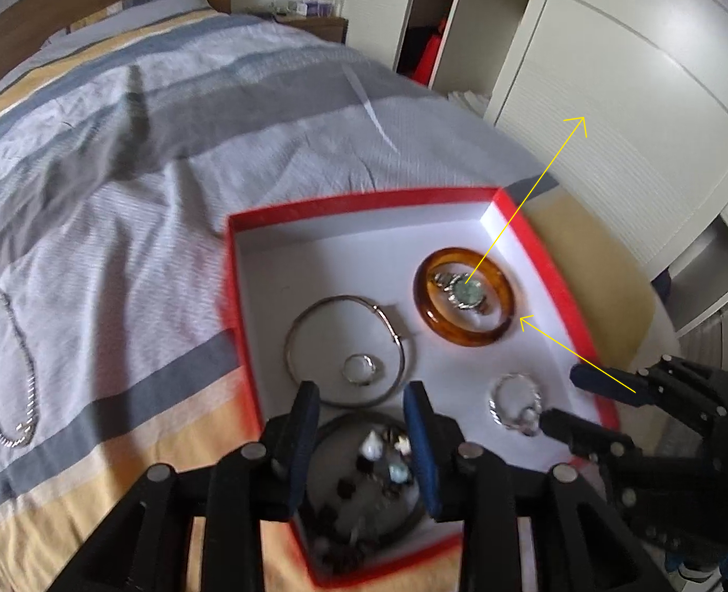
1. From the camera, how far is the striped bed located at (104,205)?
20 cm.
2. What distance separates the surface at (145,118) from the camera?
29 cm.
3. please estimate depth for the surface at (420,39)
107 cm.
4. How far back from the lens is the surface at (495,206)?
24 cm.
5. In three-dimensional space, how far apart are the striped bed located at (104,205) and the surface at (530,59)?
110 cm.
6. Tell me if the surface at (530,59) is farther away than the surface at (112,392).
Yes.
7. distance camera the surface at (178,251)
19 cm.
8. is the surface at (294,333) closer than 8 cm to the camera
No.
